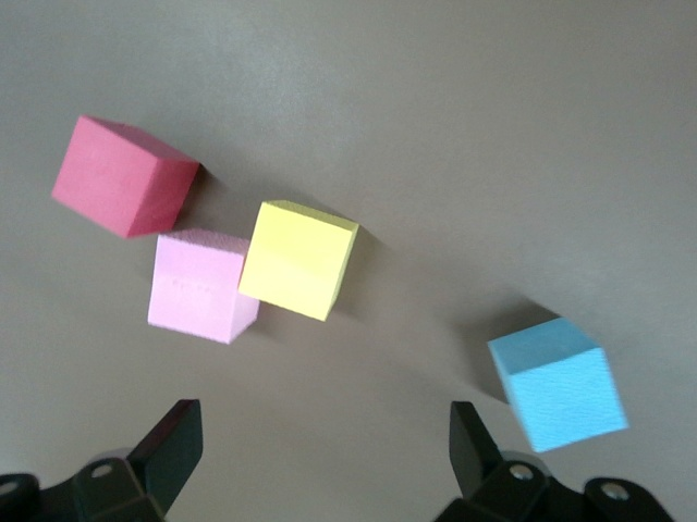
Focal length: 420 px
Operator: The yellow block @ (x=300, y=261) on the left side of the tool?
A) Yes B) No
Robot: A
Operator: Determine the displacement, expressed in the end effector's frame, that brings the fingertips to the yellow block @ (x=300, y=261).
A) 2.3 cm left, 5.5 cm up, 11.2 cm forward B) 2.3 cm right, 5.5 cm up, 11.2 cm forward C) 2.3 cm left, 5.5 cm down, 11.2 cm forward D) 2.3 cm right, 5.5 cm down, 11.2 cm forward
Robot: A
